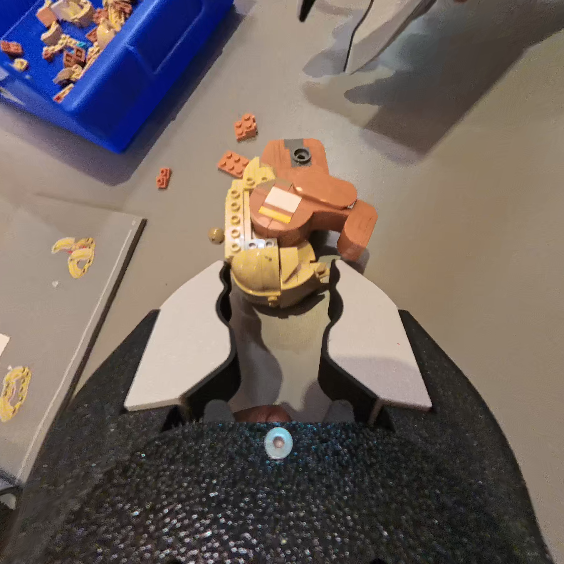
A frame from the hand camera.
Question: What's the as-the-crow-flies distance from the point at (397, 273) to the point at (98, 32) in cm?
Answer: 34.7 cm or so.

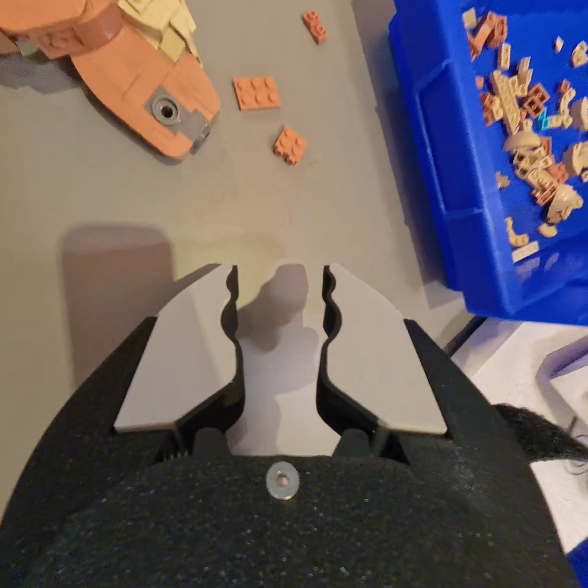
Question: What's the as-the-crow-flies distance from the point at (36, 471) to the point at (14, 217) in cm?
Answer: 12.3 cm or so.

